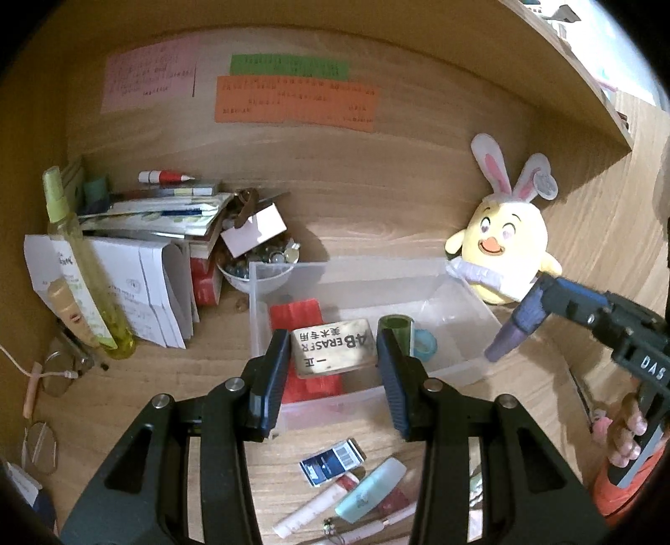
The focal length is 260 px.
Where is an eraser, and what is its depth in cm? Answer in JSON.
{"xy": [329, 349], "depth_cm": 11.6}
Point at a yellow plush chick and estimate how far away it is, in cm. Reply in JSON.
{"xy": [503, 239], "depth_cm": 32.2}
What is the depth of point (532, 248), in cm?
30.1
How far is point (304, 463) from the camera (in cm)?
17.2
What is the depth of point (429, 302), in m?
0.368
